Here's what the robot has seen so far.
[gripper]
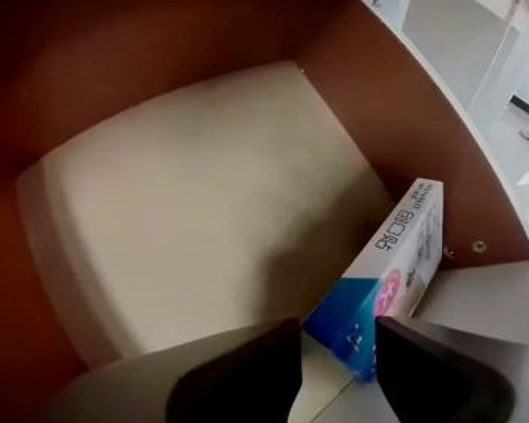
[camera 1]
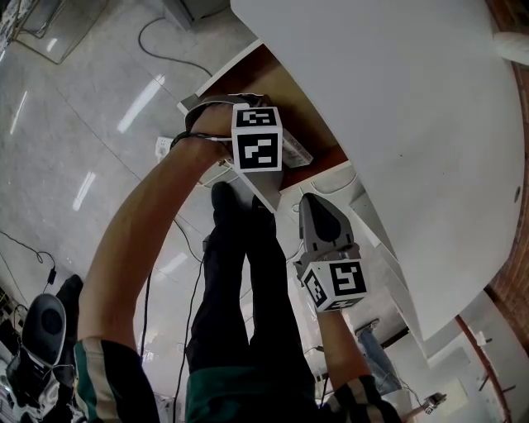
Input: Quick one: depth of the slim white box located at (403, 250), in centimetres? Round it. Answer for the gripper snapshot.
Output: 11
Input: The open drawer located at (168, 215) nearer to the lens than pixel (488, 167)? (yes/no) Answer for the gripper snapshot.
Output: no
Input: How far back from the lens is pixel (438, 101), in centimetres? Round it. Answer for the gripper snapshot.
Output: 10
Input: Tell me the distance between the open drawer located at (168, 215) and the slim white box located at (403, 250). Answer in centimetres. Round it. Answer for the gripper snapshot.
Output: 15
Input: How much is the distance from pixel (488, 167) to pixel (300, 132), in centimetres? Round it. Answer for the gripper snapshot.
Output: 14
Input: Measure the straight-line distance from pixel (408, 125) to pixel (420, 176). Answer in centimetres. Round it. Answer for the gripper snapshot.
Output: 4
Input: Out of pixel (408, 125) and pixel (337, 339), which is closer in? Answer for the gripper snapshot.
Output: pixel (337, 339)
